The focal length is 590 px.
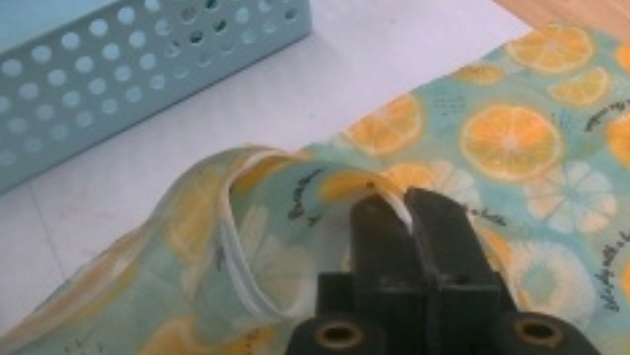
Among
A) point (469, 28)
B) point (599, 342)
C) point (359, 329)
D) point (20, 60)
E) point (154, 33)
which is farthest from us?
point (469, 28)

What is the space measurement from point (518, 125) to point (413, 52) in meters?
0.087

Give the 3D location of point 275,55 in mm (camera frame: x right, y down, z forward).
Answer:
(-24, -76, 372)

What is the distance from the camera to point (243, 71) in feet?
1.205

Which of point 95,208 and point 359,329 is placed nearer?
point 359,329

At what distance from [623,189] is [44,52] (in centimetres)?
28.3

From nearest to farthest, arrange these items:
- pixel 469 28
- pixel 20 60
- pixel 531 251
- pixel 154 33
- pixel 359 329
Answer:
pixel 359 329 → pixel 531 251 → pixel 20 60 → pixel 154 33 → pixel 469 28

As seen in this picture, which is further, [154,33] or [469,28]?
[469,28]

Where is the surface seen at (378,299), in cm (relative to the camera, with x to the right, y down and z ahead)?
(0.9, 1.7, 8.0)

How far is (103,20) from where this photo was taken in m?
0.295

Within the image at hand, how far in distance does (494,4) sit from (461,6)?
0.068ft

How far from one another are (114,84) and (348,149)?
0.429 feet

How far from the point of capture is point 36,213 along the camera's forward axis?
32.2 centimetres

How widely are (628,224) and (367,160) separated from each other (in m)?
0.129

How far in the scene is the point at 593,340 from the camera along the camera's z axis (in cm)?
23.0

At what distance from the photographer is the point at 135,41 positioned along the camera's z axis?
314mm

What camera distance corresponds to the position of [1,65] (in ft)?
0.925

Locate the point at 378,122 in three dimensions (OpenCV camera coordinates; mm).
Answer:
(35, -29, 316)

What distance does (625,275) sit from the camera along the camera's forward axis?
243 mm

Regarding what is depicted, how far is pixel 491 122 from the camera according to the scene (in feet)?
1.007

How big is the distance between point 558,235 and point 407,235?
0.191 metres

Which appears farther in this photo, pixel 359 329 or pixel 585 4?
pixel 585 4

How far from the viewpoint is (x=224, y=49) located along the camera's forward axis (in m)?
0.351
